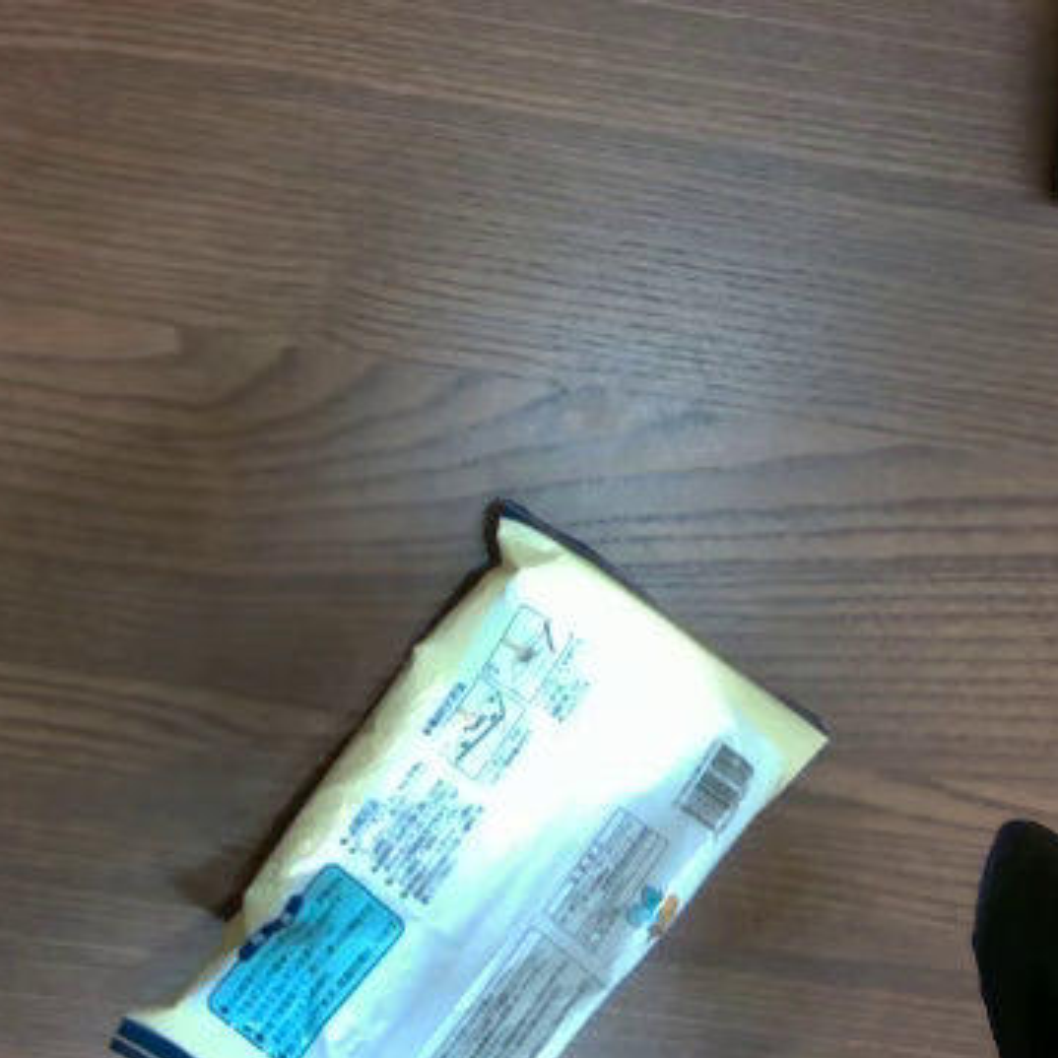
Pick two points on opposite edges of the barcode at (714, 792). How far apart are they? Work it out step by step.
Physical size ~ 2.6 cm
Endpoints: (696, 820), (740, 754)
Apparent size = sqrt((740 - 696)**2 + (820 - 754)**2) = 79 px
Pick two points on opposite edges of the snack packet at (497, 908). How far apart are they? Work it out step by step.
Physical size ~ 11.5 cm
Endpoints: (324, 780), (609, 991)
Apparent size = sqrt((609 - 324)**2 + (991 - 780)**2) = 355 px
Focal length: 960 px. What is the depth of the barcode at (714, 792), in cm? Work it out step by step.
Depth = focal length * physical size / apparent size = 960 * 2.6 / 79 = 31.6 cm
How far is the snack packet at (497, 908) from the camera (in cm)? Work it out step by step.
Depth = focal length * physical size / apparent size = 960 * 11.5 / 355 = 31.1 cm
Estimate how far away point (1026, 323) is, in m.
0.34
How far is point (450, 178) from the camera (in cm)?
33.1
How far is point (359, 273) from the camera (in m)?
0.33
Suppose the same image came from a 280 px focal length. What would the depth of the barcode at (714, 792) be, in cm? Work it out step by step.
Depth = focal length * physical size / apparent size = 280 * 2.6 / 79 = 9.2 cm
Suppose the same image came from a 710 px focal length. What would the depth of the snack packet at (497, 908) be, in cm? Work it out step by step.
Depth = focal length * physical size / apparent size = 710 * 11.5 / 355 = 23.0 cm
